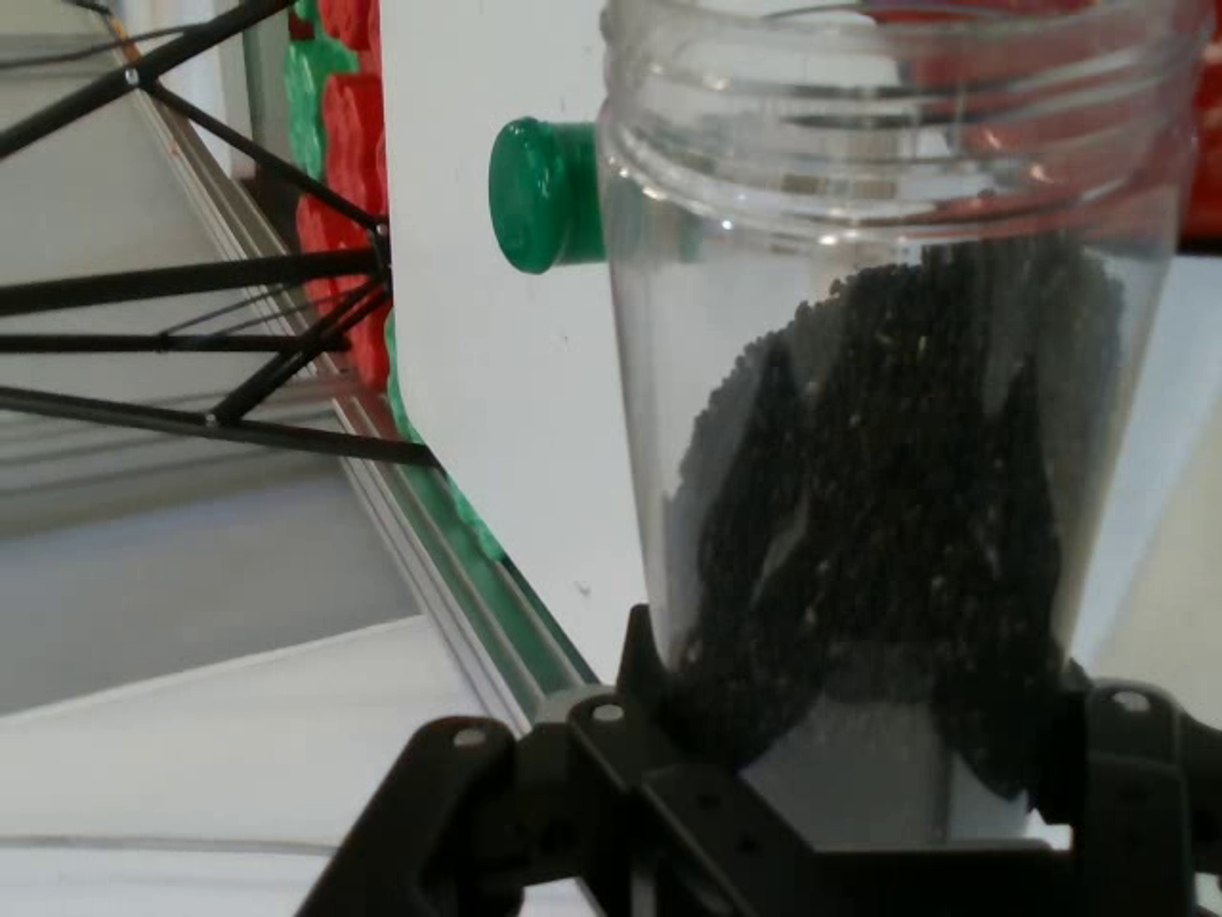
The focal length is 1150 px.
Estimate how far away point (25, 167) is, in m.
1.768
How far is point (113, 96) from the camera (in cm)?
79.3
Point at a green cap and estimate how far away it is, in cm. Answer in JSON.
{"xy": [545, 195], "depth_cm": 26.9}
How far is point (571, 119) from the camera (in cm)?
47.8
